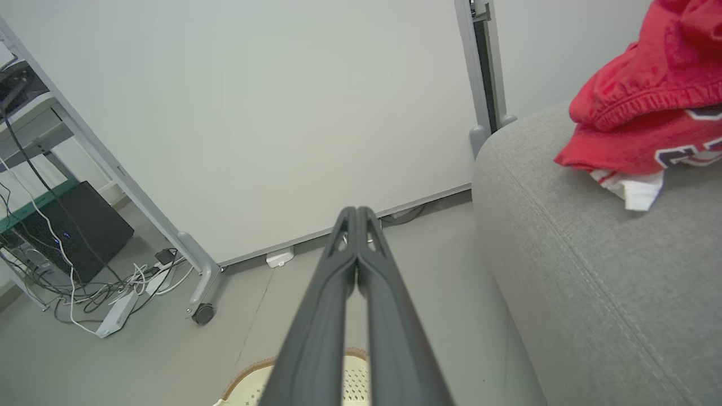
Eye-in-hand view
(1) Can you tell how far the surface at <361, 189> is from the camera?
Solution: about 32.5 in
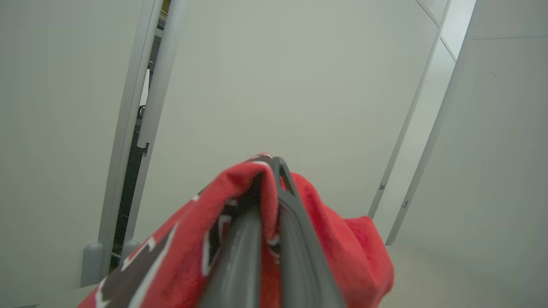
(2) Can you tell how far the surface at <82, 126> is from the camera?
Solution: about 16.2 in
